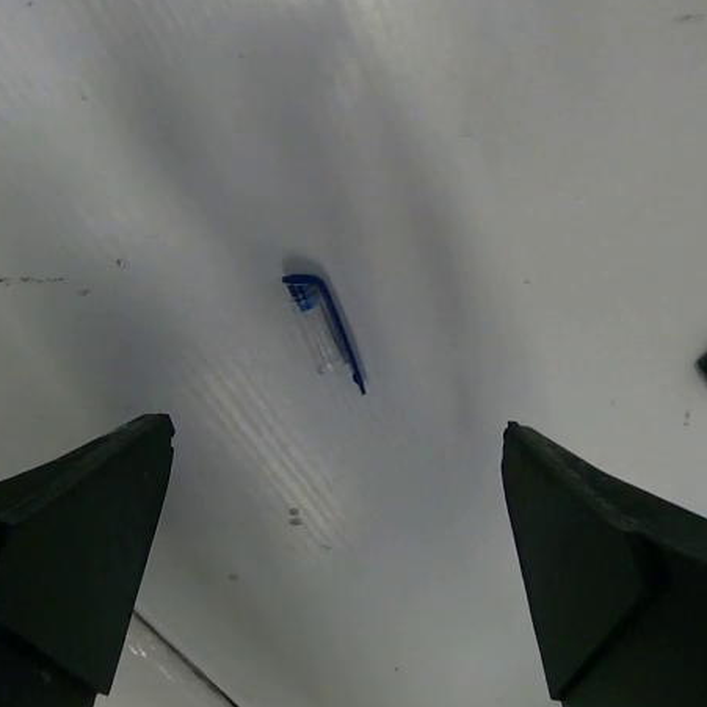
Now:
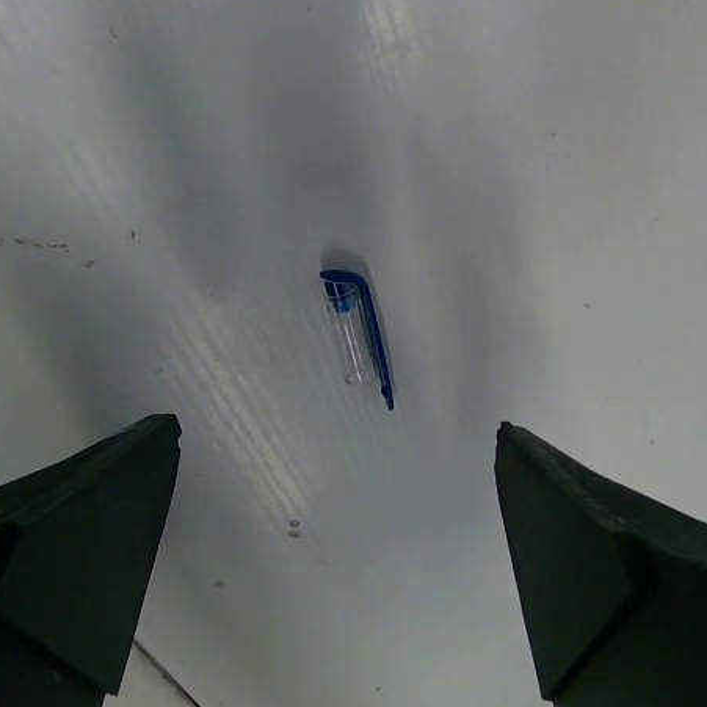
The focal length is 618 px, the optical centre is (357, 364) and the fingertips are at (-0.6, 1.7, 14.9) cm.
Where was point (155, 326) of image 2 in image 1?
[148, 341]
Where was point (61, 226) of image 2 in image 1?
[58, 262]
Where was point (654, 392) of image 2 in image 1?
[606, 356]
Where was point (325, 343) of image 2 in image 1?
[295, 340]
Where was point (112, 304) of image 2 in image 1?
[108, 325]
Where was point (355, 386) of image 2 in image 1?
[328, 376]
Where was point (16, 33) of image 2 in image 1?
[6, 108]
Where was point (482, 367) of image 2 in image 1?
[443, 348]
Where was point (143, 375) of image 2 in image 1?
[143, 386]
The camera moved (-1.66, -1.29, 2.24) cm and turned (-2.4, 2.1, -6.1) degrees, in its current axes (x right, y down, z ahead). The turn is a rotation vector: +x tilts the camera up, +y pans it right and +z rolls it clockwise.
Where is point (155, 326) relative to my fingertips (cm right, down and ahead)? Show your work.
In image 1: (148, 341)
Lens distortion: small
Without the rotation = (148, 341) rotated by (2.4, -2.1, 6.1) degrees = (127, 291)
Parallax in y = 291 - 326 = -35 px
Pixels from centre = 291 - 364 = -73 px
Depth = (focal length · move down - pixels from centre · move ahead) / parallax = (618 · (-1.29) - (-73) · 2.24) / (-35) = (-797.22 - (-163.52)) / (-35) = -633.7 / (-35) = 18.1 cm
Right of the camera = (x - centre x) · depth / focal length = (155 - 357) · 18.1 / 618 = -5.9 cm
Down from the camera = (y - centre y) · depth / focal length = (326 - 364) · 18.1 / 618 = -1.1 cm
From the fingertips = (right, down, depth) - fingertips = (-5.9, -1.1, 18.1) - (-0.6, 1.7, 14.9) = (-5.3, -2.8, 3.2) cm
Between the fingers? no
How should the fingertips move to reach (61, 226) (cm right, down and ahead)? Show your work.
In image 1: (58, 262)
Lens distortion: small
Without the rotation = (58, 262) rotated by (2.4, -2.1, 6.1) degrees = (41, 200)
Parallax in y = 200 - 226 = -26 px
Pixels from centre = 200 - 364 = -164 px
Depth = (focal length · move down - pixels from centre · move ahead) / parallax = (618 · (-1.29) - (-164) · 2.24) / (-26) = (-797.22 - (-367.36)) / (-26) = -429.86 / (-26) = 16.5 cm
Right of the camera = (x - centre x) · depth / focal length = (61 - 357) · 16.5 / 618 = -7.9 cm
Down from the camera = (y - centre y) · depth / focal length = (226 - 364) · 16.5 / 618 = -3.7 cm
From the fingertips = (right, down, depth) - fingertips = (-7.9, -3.7, 16.5) - (-0.6, 1.7, 14.9) = (-7.3, -5.4, 1.6) cm
Between the fingers? no
